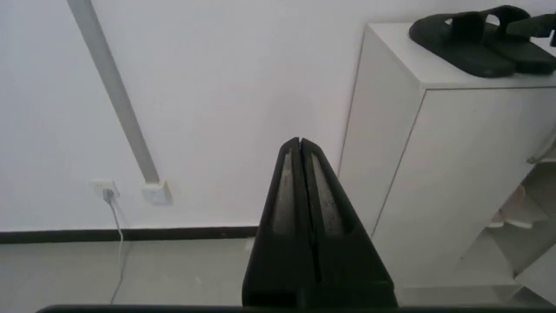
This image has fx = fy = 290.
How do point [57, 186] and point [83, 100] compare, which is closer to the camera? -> point [83, 100]
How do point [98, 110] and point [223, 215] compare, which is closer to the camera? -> point [98, 110]
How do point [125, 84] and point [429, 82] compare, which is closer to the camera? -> point [429, 82]
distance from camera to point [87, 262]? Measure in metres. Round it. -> about 1.02 m
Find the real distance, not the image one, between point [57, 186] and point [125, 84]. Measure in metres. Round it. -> about 0.47 m
